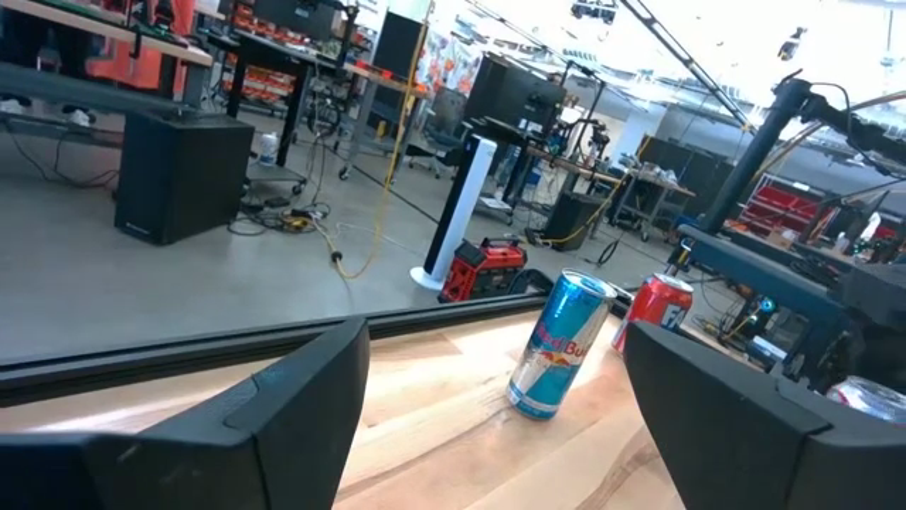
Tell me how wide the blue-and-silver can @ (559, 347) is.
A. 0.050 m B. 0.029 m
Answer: A
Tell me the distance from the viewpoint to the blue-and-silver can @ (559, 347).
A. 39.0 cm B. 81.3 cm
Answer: A
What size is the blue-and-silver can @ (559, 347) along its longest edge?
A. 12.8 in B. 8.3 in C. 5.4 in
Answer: C
